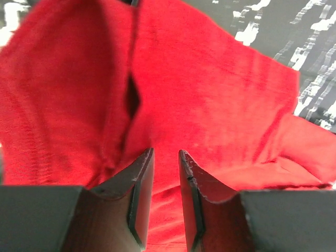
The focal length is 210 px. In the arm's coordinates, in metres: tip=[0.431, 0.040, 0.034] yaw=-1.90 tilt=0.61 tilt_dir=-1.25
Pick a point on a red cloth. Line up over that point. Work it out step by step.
Red cloth: pixel (210, 94)
Going straight down, the gripper lands at: (161, 148)
Gap right in the image ≈ 0.047 m
Gap up in the image ≈ 0.033 m
Image right, in the arm's axes = (cos(yaw), sin(yaw)) = (cos(-1.90), sin(-1.90)) = (-0.323, -0.946)
Image up, in the arm's axes = (-sin(yaw), cos(yaw)) = (0.946, -0.323)
Move = gap right × image right + gap up × image up = 0.047 × (-0.323, -0.946) + 0.033 × (0.946, -0.323) = (0.016, -0.055) m
Target = tip + move = (0.431, 0.040) + (0.016, -0.055) = (0.447, -0.015) m
Distance to move = √(0.016² + (-0.055)²) = 0.057 m
Lined up before moving (within 0.02 m)? 0.057 ≥ 0.02, so no
